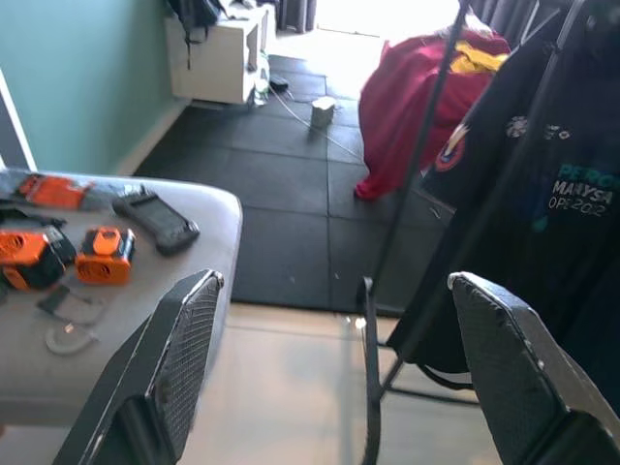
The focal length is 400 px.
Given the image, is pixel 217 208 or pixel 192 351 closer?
pixel 192 351

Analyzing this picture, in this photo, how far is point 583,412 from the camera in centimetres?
6.4

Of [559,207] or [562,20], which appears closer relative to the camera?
[562,20]

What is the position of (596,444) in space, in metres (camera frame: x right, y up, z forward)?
(0.047, -0.034, 0.065)

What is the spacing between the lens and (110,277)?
2.145 feet

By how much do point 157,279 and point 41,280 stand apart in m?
0.169

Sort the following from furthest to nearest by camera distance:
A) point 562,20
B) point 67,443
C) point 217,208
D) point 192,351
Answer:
point 217,208, point 562,20, point 192,351, point 67,443

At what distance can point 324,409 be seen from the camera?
92.0cm

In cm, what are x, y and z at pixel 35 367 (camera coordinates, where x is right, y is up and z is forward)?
(-37.7, -18.5, 55.1)

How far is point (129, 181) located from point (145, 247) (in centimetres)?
22.5

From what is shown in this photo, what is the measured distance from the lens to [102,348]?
1.902 ft

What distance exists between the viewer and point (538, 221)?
573 millimetres

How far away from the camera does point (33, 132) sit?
976 millimetres

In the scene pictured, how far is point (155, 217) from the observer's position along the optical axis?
2.555 feet

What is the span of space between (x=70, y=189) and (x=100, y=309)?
1.063 feet

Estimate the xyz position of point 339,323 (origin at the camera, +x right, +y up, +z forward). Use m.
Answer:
(0.085, -0.254, 1.124)

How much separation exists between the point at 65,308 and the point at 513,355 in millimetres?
683

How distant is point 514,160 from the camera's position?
0.472m

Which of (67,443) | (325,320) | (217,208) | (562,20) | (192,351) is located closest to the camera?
(67,443)

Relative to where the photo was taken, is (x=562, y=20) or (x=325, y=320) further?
(x=325, y=320)

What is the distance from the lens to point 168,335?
7.8 cm

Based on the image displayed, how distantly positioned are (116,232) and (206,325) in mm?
661
